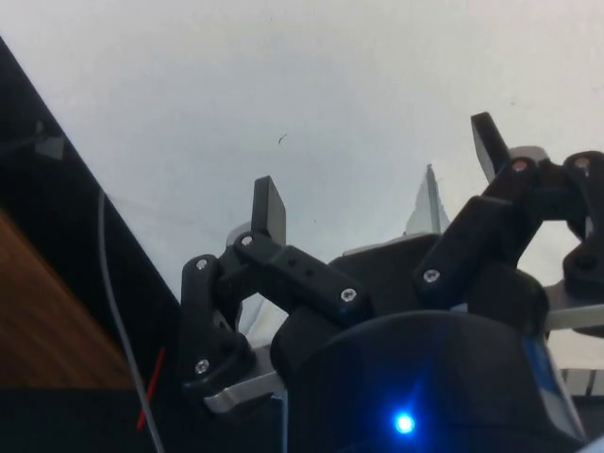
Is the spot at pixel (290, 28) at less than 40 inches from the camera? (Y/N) Y
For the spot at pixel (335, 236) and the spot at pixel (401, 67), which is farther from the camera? the spot at pixel (335, 236)
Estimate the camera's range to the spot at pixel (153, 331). 46.4 inches
